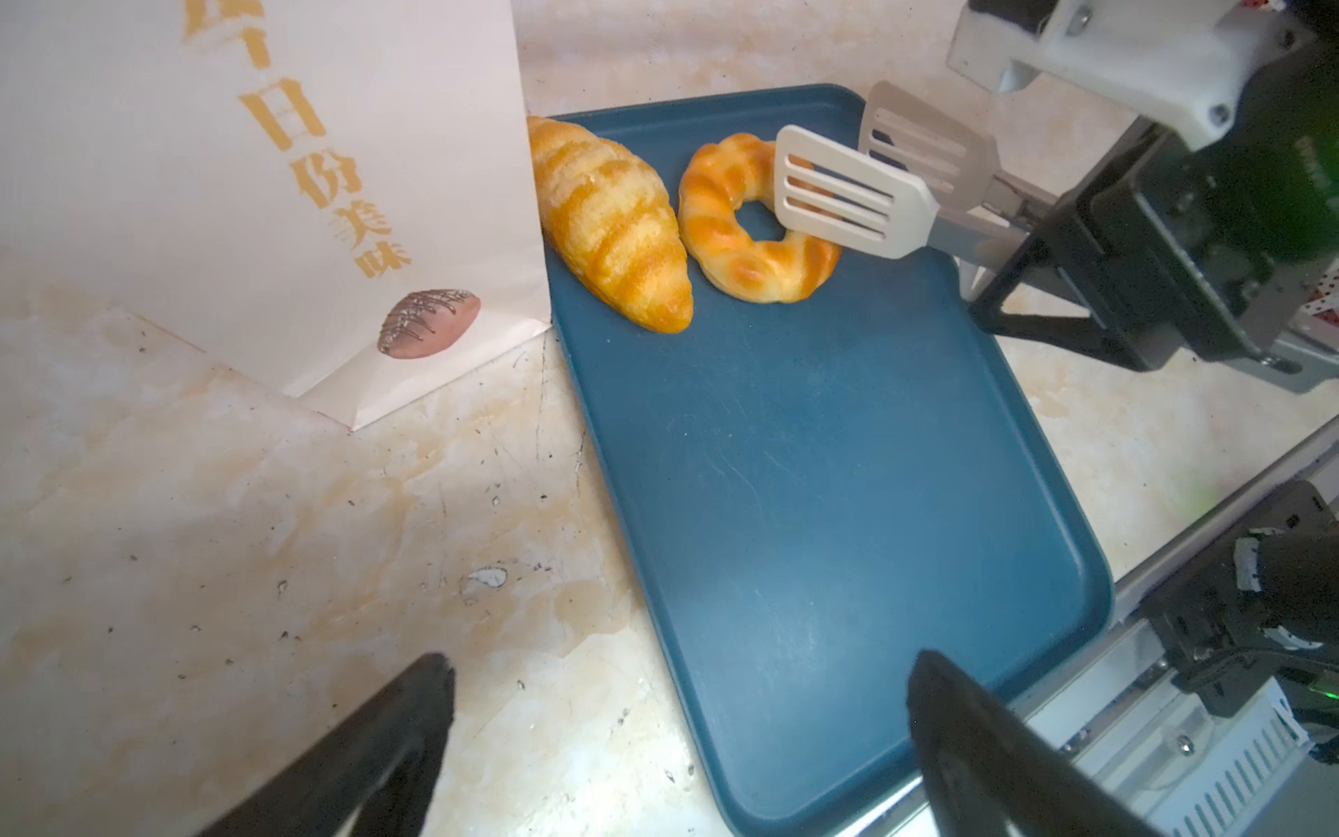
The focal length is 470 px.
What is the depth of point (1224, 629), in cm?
28.7
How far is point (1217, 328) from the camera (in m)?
0.151
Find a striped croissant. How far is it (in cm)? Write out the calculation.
Location: (607, 216)
Opposite edges: (579, 127), (640, 325)
Apparent size = sqrt((640 - 579)**2 + (325 - 127)**2) = 207 px
True size ~ 10.3 cm
Distance from the camera = focal length * true size / apparent size = 470 * 10.3 / 207 = 23.4 cm
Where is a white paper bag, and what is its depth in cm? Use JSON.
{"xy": [267, 164], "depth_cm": 11.1}
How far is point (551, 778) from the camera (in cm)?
20.4
